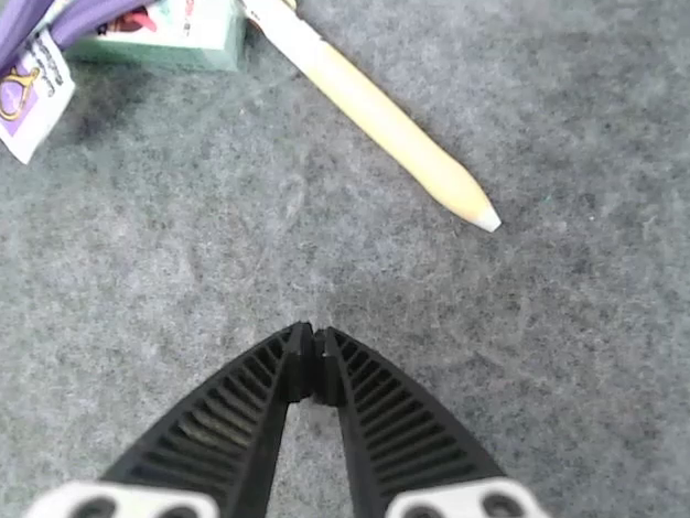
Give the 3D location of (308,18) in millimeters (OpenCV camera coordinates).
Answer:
(-12, -78, 161)

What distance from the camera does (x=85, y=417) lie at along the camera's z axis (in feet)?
0.49

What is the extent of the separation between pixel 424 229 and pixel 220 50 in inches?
3.31

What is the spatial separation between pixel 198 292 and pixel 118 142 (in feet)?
0.19

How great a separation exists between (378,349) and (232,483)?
6.9cm

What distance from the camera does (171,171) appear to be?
157 mm

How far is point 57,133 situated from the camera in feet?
0.54

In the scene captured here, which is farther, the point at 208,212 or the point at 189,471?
the point at 208,212

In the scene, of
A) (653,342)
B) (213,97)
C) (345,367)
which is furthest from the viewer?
(213,97)

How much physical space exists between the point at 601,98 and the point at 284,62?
9.8 cm

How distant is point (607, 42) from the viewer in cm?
15.0

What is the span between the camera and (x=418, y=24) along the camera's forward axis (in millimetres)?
154

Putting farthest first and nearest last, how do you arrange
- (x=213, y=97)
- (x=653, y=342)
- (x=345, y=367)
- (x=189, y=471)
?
(x=213, y=97)
(x=653, y=342)
(x=345, y=367)
(x=189, y=471)

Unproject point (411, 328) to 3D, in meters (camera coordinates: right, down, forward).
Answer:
(0.019, 0.020, 0.143)

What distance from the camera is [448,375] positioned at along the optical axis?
140mm

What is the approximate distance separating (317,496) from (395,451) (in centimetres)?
5.8

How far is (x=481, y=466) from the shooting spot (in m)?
0.09

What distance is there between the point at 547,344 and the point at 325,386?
64 mm

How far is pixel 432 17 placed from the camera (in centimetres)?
15.4

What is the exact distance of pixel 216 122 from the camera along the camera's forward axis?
0.525 feet

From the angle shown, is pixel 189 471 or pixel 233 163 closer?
pixel 189 471

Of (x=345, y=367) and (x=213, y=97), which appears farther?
(x=213, y=97)

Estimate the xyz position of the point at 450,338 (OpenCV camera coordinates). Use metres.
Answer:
(0.030, 0.023, 0.142)
